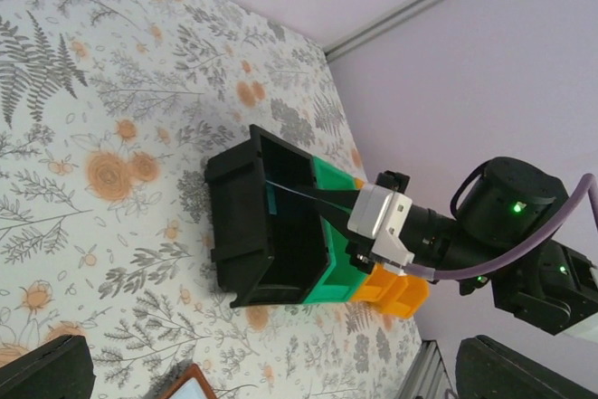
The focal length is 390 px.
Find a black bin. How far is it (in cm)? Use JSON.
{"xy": [270, 252], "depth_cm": 36.0}
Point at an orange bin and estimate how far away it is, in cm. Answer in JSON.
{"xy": [394, 293], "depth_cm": 64.8}
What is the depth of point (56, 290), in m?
0.280
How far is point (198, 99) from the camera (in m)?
0.473
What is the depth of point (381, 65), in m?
0.880
